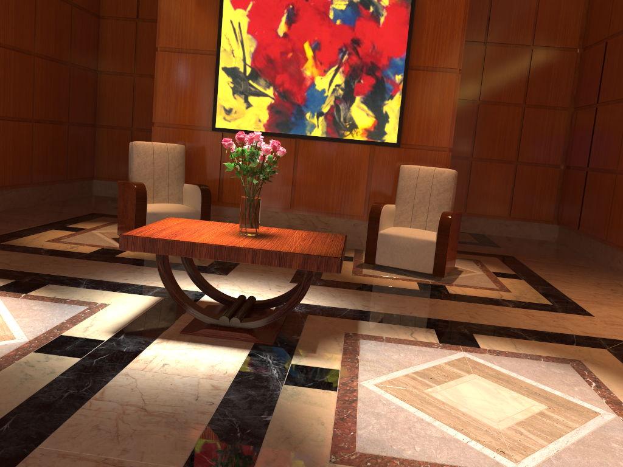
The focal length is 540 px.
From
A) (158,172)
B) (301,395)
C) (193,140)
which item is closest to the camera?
(301,395)

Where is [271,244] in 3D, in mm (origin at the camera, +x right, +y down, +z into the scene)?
(-217, 176, 2887)

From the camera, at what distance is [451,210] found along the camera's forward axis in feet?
16.6

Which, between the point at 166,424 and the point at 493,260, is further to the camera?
the point at 493,260

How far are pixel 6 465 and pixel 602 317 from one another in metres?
3.87

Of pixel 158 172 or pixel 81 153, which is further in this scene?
pixel 81 153

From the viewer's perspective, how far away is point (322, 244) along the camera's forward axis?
3.01 m

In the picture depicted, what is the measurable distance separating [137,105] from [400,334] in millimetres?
6243

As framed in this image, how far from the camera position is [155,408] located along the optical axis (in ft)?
6.98

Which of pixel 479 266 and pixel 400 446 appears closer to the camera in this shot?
pixel 400 446

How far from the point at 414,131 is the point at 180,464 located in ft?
14.5

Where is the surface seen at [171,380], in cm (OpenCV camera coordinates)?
(-62, 74, 238)

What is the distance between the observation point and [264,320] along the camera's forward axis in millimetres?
2933

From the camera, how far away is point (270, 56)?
5.60 m

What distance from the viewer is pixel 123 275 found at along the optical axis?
13.1 ft

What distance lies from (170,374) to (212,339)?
1.57 ft

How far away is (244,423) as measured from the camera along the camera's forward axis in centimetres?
208

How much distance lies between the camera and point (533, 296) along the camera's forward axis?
4449mm

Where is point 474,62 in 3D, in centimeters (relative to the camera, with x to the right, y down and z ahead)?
(228, -208, 754)

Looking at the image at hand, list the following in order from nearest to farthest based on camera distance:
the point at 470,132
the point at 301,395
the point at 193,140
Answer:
the point at 301,395, the point at 193,140, the point at 470,132

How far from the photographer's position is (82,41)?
760 cm

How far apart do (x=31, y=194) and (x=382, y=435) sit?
20.4 feet

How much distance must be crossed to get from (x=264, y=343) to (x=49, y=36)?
5786 mm
